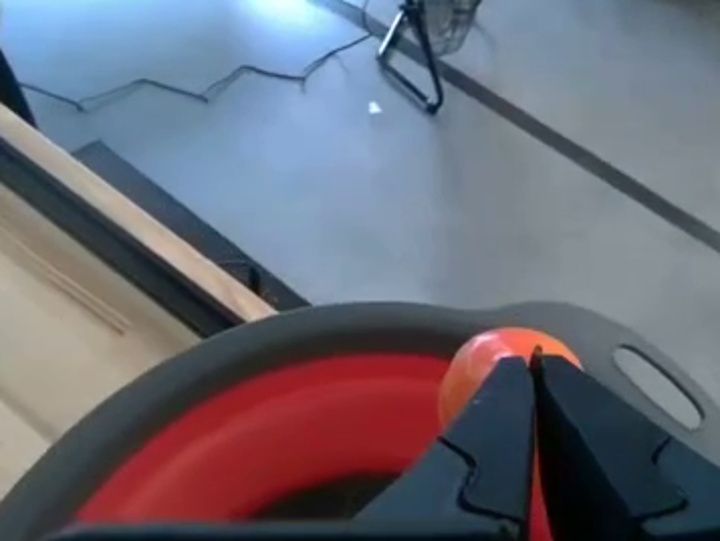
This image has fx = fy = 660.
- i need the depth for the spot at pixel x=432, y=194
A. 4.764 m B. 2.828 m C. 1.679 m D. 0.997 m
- C. 1.679 m
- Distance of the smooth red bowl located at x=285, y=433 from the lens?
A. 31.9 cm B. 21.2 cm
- B. 21.2 cm
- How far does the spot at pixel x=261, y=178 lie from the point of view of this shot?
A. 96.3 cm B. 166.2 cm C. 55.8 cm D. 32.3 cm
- B. 166.2 cm
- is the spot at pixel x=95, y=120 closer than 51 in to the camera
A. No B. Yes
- A. No
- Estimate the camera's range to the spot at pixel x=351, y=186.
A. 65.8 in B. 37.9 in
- A. 65.8 in
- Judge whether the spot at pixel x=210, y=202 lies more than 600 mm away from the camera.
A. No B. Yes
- B. Yes
